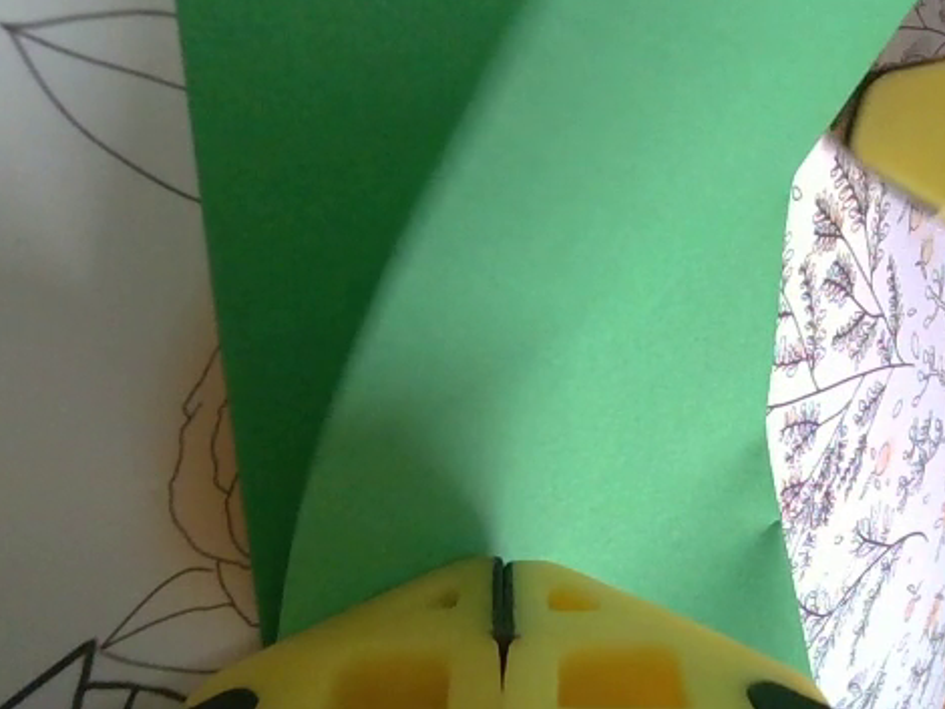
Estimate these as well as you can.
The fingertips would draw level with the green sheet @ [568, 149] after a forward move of 1.8 cm.
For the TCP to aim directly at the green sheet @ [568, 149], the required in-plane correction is 0.8 cm right and 5.0 cm up.
